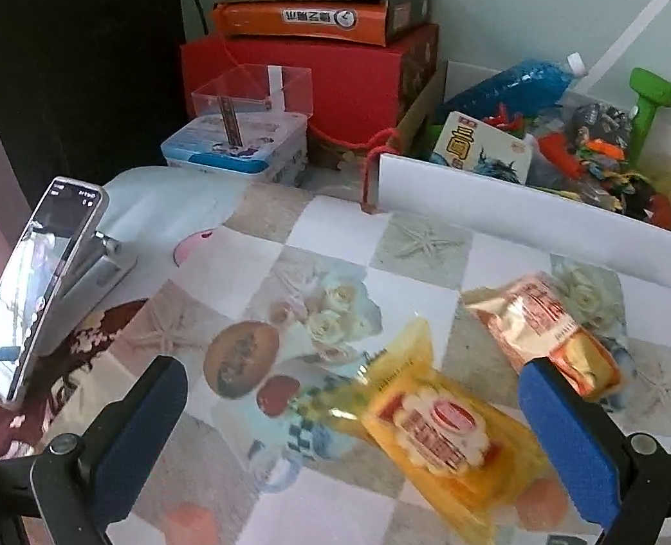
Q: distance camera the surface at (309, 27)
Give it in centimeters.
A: Approximately 38.1cm
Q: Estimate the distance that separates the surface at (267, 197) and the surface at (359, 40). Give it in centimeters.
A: Approximately 21.1cm
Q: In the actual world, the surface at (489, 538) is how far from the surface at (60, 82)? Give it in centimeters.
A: Approximately 53.5cm
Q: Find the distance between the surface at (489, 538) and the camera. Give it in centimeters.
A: Approximately 14.6cm
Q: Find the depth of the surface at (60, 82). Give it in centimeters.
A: Approximately 32.4cm
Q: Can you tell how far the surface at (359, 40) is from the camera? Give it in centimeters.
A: Approximately 36.9cm
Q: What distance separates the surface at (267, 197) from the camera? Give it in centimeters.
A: Approximately 30.9cm
